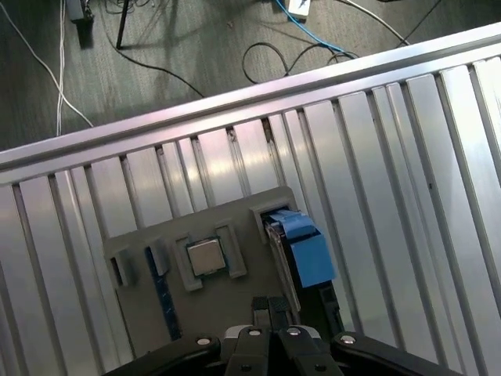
If this photo were mirrored left-to-right, would the chip near x=205, y=257 appear on the right or left of the disk? Answer: Right.
If a plate must go to the right of both the chip near x=205, y=257 and the disk in the image, which one must it go beside, the chip near x=205, y=257 or the disk? Answer: The disk.
If this scene were split into depth-ordered layers for compositing, would the layer for the chip near x=205, y=257 sit above the layer for the disk? Answer: No.
